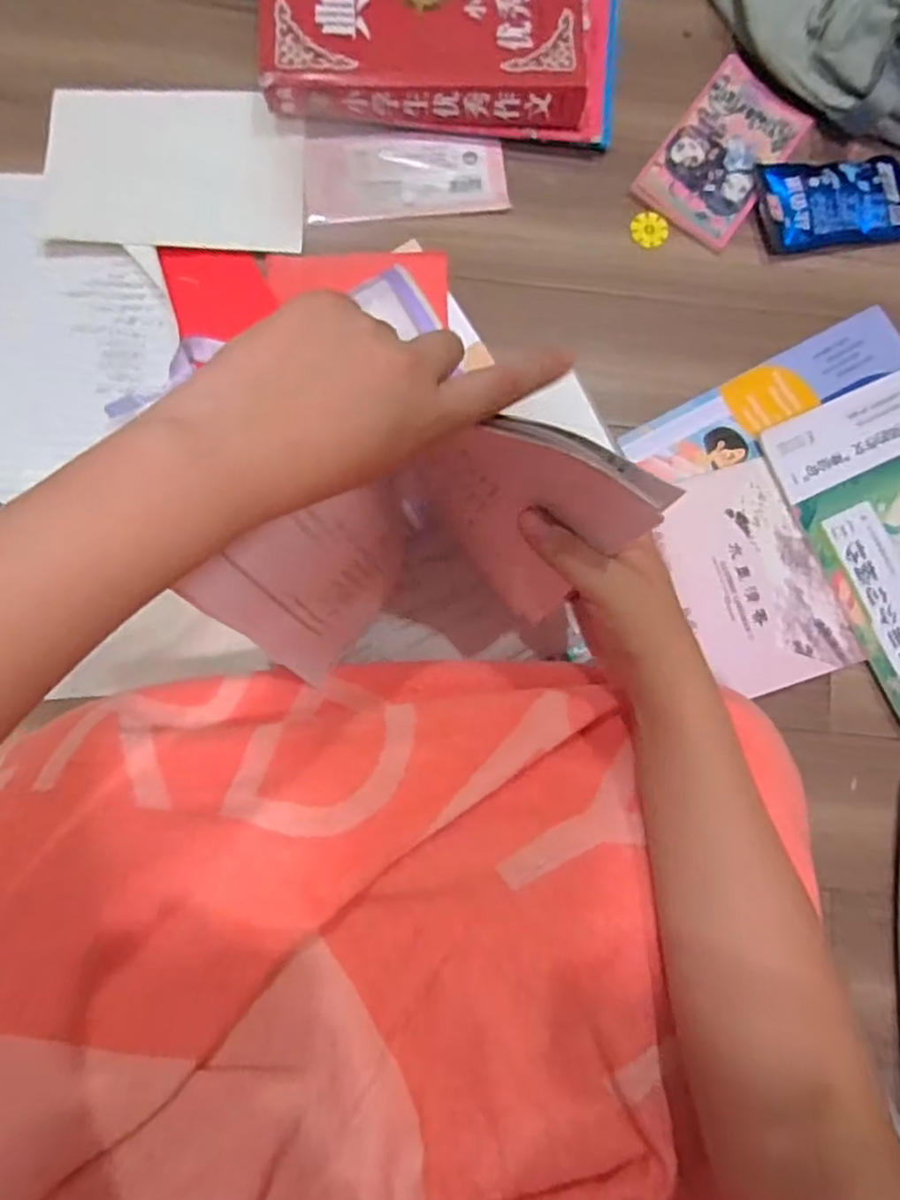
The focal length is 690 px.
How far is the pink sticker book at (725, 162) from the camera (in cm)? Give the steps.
Edges: (770, 89), (670, 224)
Actual size ≈ 14.3 cm
Size in pixels = √((770 - 670)² + (224 - 89)²) = 168 px
Distance = focal length × actual size / size in pixels = 690 × 14.3 / 168 = 58.7 cm
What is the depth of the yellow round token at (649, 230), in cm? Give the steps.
Edges: (628, 230), (670, 230)
Actual size ≈ 3.5 cm
Size in pixels = 670 - 628 = 42 px
Distance = focal length × actual size / size in pixels = 690 × 3.5 / 42 = 57.5 cm
